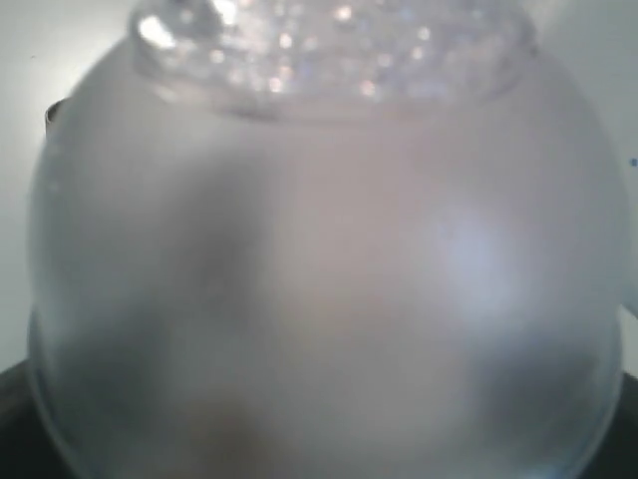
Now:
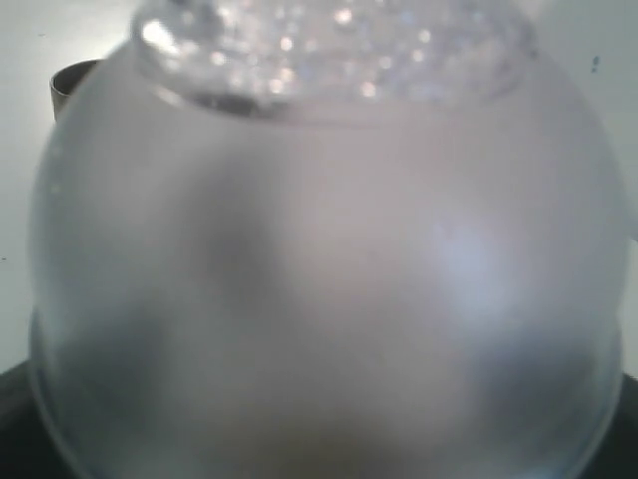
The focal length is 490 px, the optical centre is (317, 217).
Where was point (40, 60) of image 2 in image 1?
[33, 86]
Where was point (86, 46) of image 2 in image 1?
[79, 73]
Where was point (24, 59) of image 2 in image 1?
[17, 84]
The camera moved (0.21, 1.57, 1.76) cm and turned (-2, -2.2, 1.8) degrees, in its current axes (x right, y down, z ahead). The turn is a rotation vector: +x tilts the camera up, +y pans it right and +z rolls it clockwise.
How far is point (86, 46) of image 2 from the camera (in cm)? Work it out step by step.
Match in image 1: (79, 73)
Lens distortion: small
With the camera's turn undone = (79, 73) rotated by (2, 2.2, -1.8) degrees = (95, 64)
Shift in y = 64 − 46 = 18 px
Pixels from centre = 64 − 217 = -153 px
Depth = (focal length × move down − pixels from centre × move ahead) ÷ shift = (490 × 1.57 − (-153) × 1.76) ÷ 18 = (769.3 − (-269.28)) ÷ 18 = 1038.58 ÷ 18 = 57.7 cm
